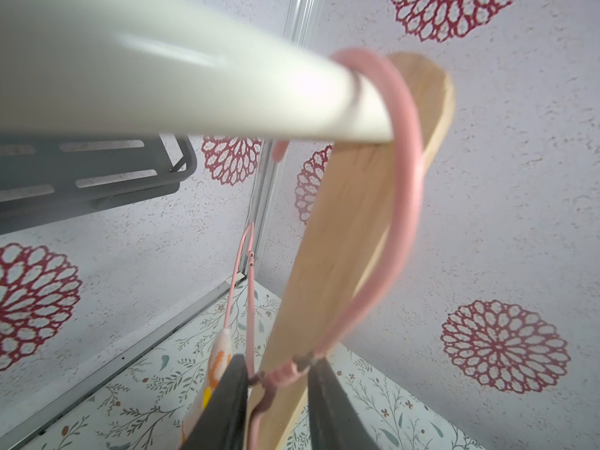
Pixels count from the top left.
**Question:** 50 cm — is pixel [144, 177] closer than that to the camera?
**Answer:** Yes.

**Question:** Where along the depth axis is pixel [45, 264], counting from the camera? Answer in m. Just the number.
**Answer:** 0.284

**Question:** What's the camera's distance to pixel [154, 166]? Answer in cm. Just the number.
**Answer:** 26.8

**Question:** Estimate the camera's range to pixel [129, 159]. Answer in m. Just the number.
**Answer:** 0.247

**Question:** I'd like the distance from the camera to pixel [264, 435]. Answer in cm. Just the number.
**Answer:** 12.3

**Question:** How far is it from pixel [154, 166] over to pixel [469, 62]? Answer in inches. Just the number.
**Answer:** 17.9

